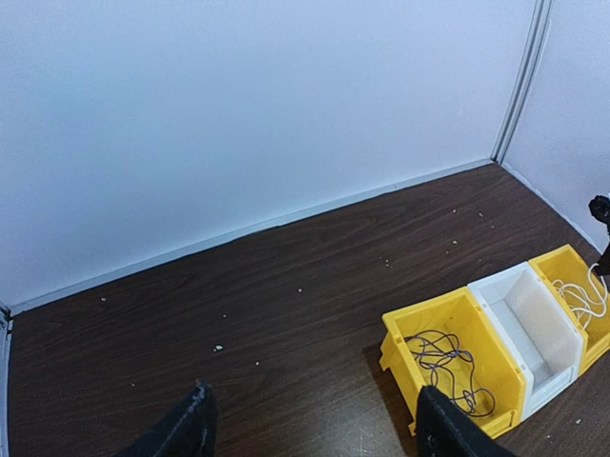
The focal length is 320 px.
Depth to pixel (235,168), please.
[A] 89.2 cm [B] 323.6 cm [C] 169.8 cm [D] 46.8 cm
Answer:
D
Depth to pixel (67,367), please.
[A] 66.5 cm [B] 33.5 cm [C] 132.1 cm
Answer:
B
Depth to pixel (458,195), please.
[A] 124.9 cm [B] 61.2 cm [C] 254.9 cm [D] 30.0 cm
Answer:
B
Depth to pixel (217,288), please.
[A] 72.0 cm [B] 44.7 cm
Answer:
B
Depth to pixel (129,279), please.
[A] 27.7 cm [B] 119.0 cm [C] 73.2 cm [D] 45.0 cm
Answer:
D
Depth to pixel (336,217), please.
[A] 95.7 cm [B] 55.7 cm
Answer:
B
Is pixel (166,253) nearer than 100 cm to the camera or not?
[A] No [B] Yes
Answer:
B
